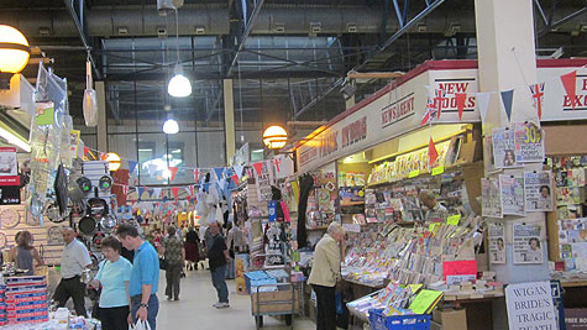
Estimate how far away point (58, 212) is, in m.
8.734
